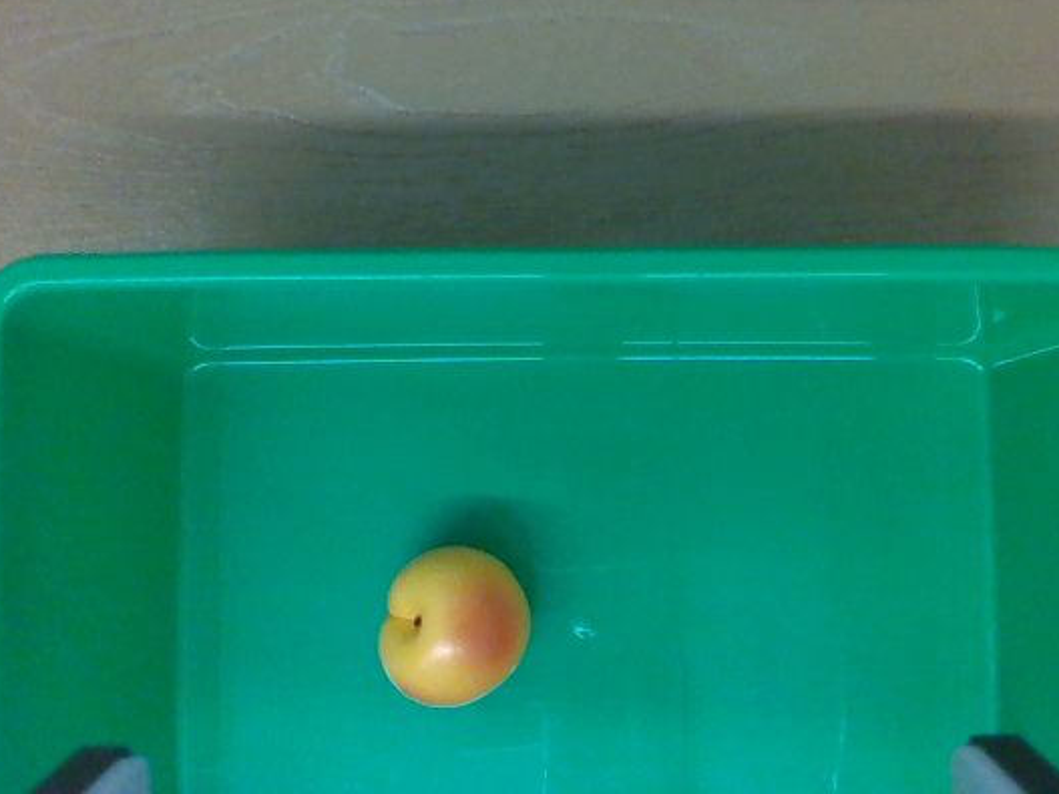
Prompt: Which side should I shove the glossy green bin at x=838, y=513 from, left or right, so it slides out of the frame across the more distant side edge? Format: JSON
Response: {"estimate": "right"}

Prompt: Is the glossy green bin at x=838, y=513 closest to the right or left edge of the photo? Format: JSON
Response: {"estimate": "right"}

